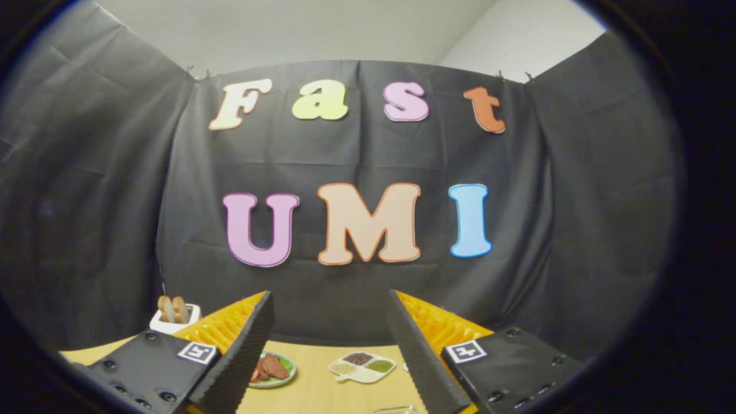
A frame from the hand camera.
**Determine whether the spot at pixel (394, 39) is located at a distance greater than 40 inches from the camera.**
Yes.

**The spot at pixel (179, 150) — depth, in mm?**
775 millimeters.

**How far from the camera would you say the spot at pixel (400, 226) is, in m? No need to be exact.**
0.79 meters.

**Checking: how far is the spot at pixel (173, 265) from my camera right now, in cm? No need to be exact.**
70 centimeters.

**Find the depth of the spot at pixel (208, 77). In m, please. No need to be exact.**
0.90 meters.

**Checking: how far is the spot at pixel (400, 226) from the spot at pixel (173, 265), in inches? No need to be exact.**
37 inches.

